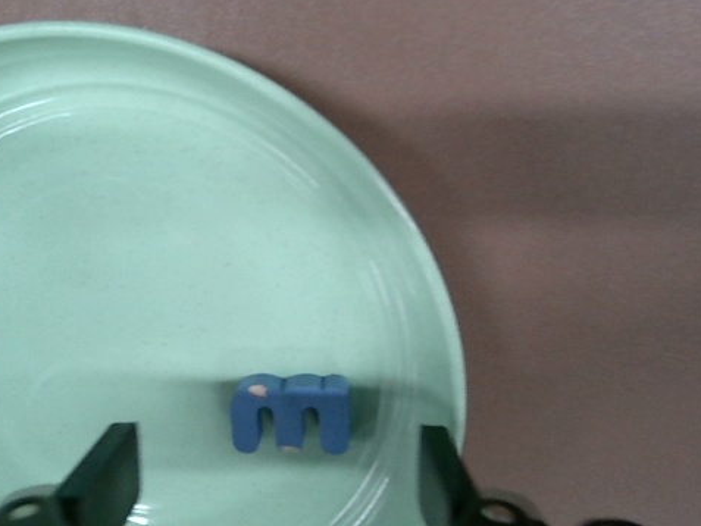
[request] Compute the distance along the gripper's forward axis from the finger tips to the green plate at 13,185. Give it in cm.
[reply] 0.7 cm
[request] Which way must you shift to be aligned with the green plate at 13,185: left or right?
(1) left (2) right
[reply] 1
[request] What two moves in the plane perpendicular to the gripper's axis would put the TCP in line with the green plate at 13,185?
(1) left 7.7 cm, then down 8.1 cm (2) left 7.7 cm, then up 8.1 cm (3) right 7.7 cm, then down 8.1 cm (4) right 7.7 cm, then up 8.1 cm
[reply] 2
